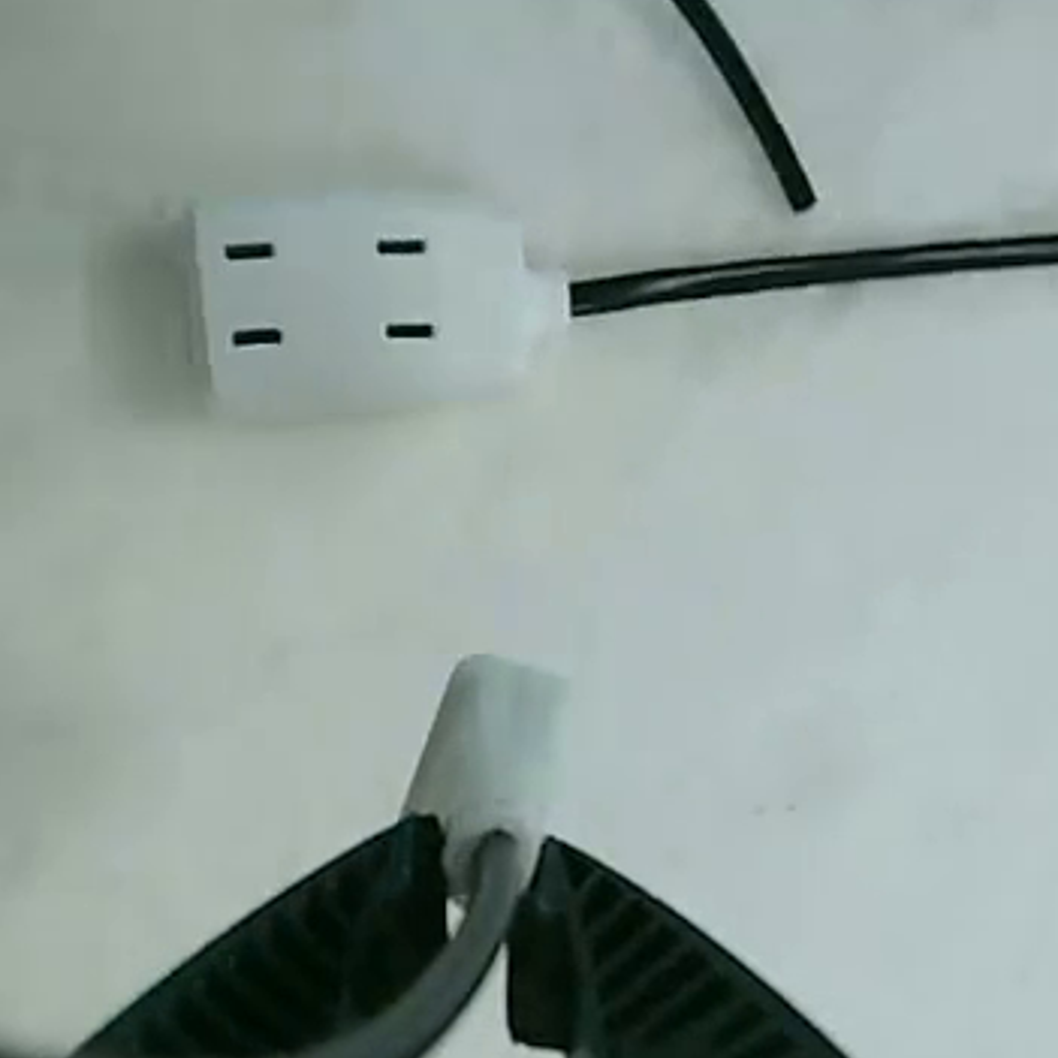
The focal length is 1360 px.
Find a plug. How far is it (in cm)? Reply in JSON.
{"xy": [342, 302], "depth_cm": 21.4}
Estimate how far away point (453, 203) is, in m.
0.219
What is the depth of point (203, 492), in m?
0.218
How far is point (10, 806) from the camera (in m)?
0.217
